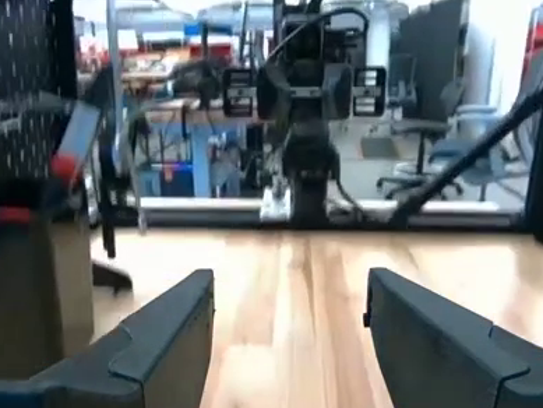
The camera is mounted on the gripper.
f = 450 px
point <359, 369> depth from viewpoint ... 40.9 cm.
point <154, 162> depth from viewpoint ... 260.7 cm.
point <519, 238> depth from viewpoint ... 71.6 cm.
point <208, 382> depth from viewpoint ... 39.3 cm.
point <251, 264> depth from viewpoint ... 62.6 cm.
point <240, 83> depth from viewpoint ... 51.8 cm.
